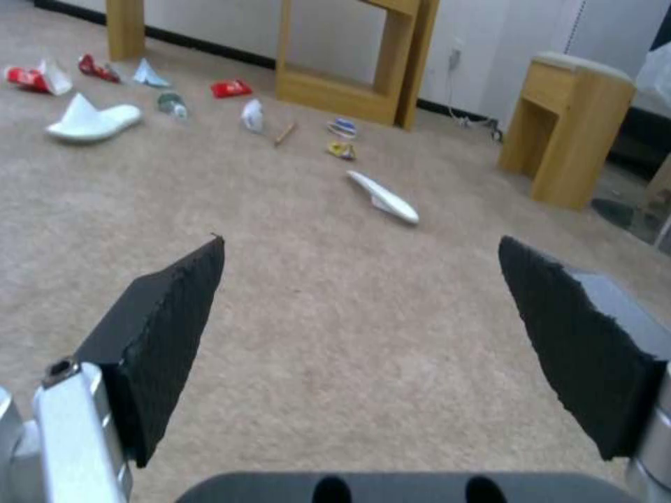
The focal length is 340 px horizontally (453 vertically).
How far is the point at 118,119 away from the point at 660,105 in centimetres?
316.8

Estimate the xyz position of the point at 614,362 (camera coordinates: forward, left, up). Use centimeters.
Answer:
(7.5, -6.4, -2.0)

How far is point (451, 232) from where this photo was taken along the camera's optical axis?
0.92 meters

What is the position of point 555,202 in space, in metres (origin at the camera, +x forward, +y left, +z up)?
(1.350, -0.903, 0.141)

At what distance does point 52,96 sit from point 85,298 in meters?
0.78

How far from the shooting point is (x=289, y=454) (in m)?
0.38

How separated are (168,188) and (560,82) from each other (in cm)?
141.8

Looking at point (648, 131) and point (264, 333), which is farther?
point (648, 131)

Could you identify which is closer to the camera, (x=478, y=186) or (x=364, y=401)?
(x=364, y=401)

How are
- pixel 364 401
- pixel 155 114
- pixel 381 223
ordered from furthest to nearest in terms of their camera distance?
pixel 155 114 → pixel 381 223 → pixel 364 401

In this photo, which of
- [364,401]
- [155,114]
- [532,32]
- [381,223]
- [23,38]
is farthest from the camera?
[532,32]

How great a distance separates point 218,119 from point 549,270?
1208mm

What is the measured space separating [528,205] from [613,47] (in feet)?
3.52

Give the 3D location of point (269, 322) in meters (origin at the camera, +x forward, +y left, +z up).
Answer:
(0.519, 0.103, -0.086)

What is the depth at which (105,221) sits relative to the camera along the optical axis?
603mm

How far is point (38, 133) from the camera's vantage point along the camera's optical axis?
78.0 cm

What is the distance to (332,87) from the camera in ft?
5.12

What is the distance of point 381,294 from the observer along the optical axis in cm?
64.0

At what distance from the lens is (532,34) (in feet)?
7.48

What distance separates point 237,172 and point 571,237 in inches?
43.65

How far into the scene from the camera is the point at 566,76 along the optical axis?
125.3 cm

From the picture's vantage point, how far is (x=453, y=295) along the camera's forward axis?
27.35 inches

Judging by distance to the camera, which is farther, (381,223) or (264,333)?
(381,223)
